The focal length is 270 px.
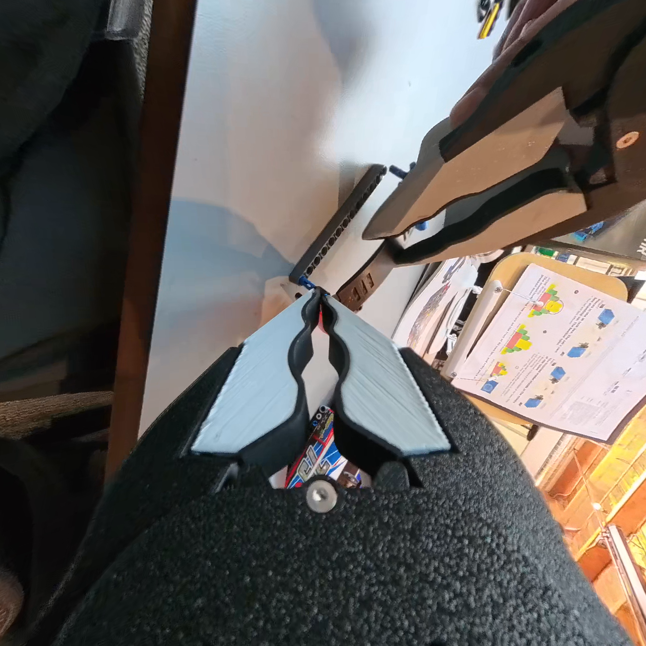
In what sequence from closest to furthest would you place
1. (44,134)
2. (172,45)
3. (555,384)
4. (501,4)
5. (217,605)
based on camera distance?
(217,605), (172,45), (44,134), (501,4), (555,384)

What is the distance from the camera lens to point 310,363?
0.234m

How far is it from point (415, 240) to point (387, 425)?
242mm

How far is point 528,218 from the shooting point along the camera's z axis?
14.0 centimetres

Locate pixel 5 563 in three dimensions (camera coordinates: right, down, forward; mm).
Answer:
(-479, 362, 409)

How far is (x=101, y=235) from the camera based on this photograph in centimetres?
14.9

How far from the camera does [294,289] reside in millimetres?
177

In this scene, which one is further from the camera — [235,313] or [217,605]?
[235,313]

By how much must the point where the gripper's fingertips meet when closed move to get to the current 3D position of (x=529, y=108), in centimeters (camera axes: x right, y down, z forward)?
(7.7, -6.6, -5.2)

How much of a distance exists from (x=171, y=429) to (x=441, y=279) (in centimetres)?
38.9

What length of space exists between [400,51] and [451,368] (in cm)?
53.1

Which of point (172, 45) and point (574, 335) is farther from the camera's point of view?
point (574, 335)

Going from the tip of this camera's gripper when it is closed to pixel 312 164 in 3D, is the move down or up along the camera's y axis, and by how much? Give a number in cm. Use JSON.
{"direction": "up", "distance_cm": 7.1}

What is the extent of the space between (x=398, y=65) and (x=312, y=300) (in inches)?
6.22

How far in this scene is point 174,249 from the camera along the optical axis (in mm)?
110

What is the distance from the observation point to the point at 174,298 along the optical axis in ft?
0.387

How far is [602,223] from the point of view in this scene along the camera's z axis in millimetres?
475

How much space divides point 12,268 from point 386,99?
0.732 feet

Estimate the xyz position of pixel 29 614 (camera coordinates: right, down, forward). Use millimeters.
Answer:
(-413, 411, 382)

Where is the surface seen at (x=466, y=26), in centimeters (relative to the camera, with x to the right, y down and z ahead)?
(10.5, -21.9, 20.0)

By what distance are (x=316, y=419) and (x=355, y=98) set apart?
26.2 centimetres

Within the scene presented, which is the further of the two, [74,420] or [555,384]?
[74,420]

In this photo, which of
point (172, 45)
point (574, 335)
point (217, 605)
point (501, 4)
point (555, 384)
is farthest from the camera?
point (555, 384)

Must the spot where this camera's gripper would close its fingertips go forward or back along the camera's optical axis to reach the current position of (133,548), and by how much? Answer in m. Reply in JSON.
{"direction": "back", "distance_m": 0.108}

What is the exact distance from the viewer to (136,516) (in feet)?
0.171

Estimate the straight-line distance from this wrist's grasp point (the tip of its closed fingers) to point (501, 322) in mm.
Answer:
516

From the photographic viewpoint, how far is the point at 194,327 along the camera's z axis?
132 millimetres
